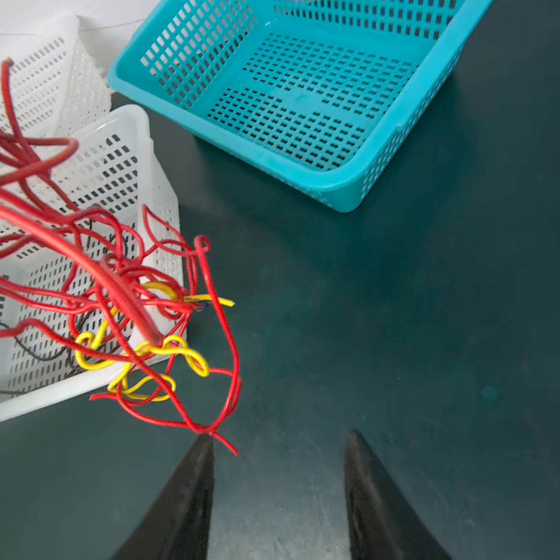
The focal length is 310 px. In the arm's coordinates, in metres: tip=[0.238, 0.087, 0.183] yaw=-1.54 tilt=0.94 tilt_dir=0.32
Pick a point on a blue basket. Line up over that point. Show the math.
Blue basket: at (307, 84)
Going straight down, the gripper lands at: (355, 436)
Error right in the picture ≈ -0.023 m
Error up in the picture ≈ 0.372 m
Picture right, in the arm's axes = (cos(yaw), sin(yaw)) = (cos(-1.54), sin(-1.54)) = (0.031, -1.000)
Picture up, in the arm's axes = (-sin(yaw), cos(yaw)) = (1.000, 0.031)
Move = error right × picture right + error up × picture up = -0.023 × (0.031, -1.000) + 0.372 × (1.000, 0.031) = (0.371, 0.035) m
New position = tip + move = (0.238, 0.087) + (0.371, 0.035) = (0.609, 0.122) m
Length of the move = √(0.371² + 0.035²) = 0.373 m
Lined up before moving (within 0.02 m)? 0.373 ≥ 0.02, so no
